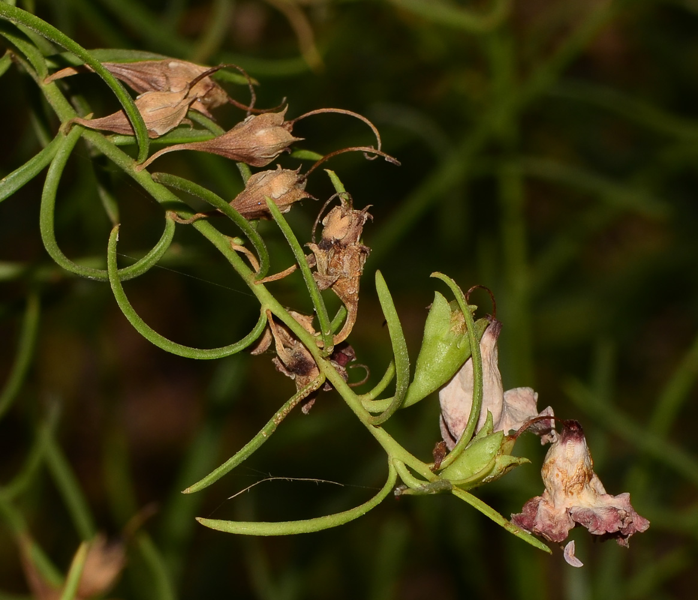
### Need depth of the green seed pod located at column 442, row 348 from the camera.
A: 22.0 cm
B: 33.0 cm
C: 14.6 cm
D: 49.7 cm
C

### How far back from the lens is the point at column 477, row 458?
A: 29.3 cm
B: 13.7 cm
B

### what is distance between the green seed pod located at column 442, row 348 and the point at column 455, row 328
0.3 cm

